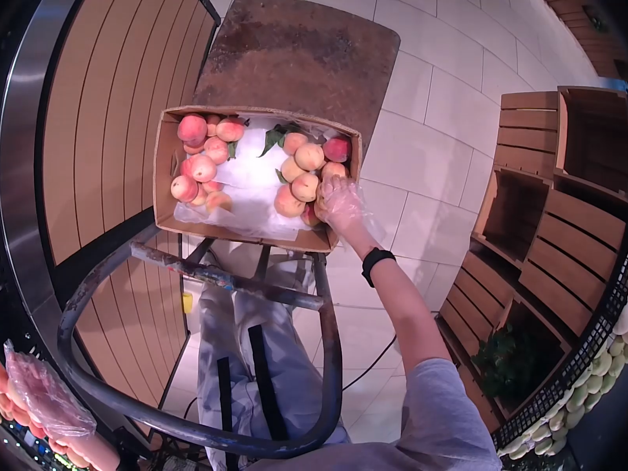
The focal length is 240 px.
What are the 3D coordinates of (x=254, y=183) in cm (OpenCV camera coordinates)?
(-15.8, -13.8, 61.8)

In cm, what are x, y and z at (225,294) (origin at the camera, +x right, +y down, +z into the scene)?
(-36.1, 24.4, 92.5)

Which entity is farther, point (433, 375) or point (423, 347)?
point (423, 347)

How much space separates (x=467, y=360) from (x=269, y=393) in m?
1.07

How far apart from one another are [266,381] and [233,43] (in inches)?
35.59

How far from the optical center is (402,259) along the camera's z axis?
3.646 ft

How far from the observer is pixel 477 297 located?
958 millimetres

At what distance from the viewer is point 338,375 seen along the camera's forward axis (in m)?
0.34

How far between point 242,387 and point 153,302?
533 mm

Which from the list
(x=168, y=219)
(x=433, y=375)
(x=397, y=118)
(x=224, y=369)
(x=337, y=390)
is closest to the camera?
(x=433, y=375)

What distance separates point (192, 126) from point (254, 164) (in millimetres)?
194

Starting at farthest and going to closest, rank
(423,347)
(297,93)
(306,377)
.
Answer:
(297,93), (306,377), (423,347)

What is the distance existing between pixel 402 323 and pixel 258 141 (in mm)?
538

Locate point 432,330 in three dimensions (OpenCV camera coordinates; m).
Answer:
(0.160, 0.126, 0.278)

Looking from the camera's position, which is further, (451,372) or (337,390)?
(337,390)

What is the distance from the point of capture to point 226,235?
22.14 inches

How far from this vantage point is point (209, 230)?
22.40 inches

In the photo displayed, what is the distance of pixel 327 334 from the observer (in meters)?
0.41

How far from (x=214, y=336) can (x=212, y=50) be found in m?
0.86

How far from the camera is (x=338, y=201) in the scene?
49.5cm

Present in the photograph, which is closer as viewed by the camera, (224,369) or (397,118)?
(224,369)

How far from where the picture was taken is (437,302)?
125.8cm

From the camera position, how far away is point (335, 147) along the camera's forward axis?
54.4 cm
